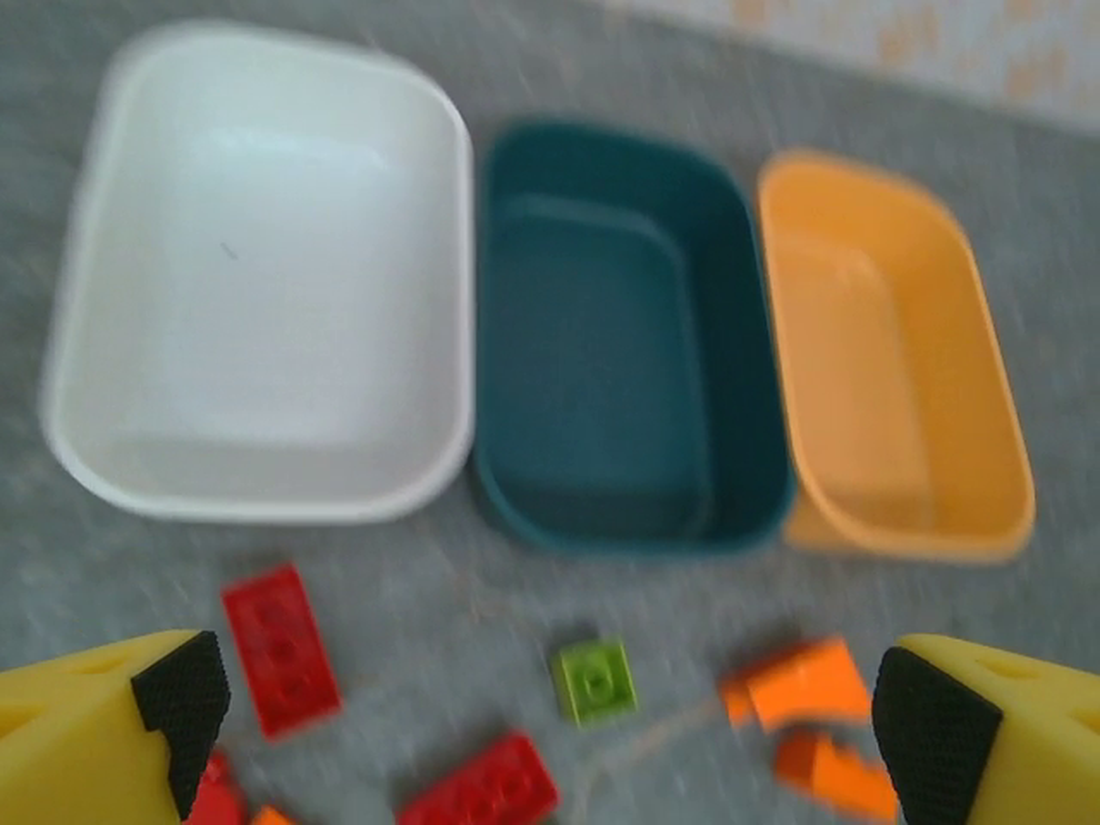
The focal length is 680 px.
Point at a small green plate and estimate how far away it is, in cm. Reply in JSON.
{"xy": [593, 679], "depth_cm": 31.9}
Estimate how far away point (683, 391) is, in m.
0.41
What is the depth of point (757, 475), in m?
0.36
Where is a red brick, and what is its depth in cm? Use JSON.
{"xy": [281, 645], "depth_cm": 28.4}
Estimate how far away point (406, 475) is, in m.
0.34
